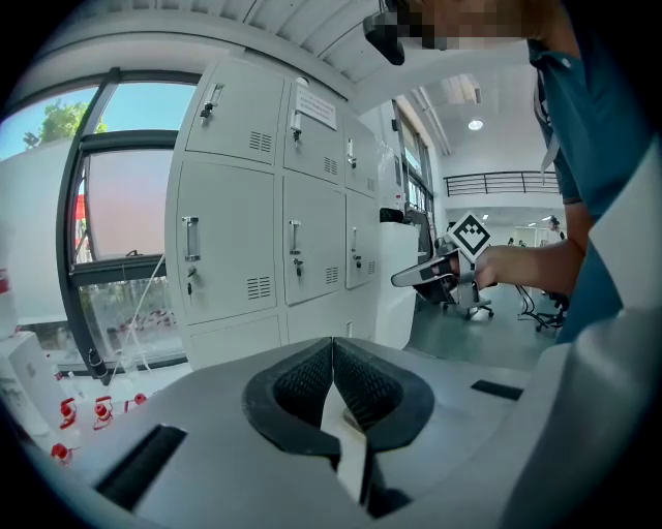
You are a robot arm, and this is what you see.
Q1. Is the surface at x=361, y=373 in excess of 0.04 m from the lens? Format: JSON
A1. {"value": true}

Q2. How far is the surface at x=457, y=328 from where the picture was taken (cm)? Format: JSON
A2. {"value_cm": 143.0}

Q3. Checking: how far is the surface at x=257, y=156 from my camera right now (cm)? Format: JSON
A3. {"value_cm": 41.2}

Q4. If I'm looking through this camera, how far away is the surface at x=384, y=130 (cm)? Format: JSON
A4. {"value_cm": 189.0}

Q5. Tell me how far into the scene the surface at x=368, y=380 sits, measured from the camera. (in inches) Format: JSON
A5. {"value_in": 2.6}

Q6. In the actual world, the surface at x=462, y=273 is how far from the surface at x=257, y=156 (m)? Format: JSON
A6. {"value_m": 0.603}

